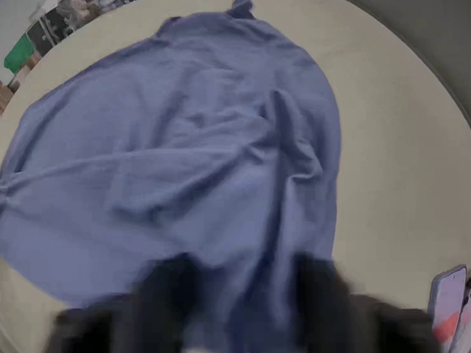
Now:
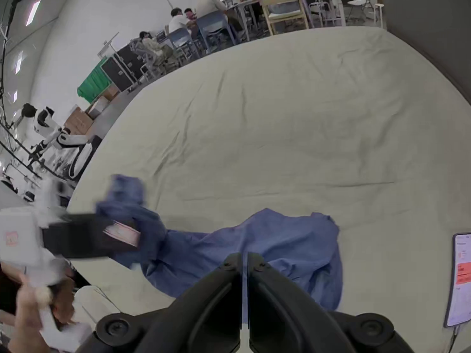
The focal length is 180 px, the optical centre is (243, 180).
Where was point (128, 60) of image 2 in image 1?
[54, 22]
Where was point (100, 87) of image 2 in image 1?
[24, 55]
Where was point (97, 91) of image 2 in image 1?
[22, 60]
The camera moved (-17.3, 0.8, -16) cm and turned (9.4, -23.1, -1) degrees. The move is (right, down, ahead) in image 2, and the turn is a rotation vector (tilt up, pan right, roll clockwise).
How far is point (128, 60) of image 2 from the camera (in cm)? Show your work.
Same point in image 1: (54, 22)
Lens distortion: too large to triangulate
Depth ≈ 371.0 cm
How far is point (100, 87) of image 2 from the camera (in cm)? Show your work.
Same point in image 1: (24, 55)
Lens distortion: too large to triangulate
Depth ≈ 581.0 cm
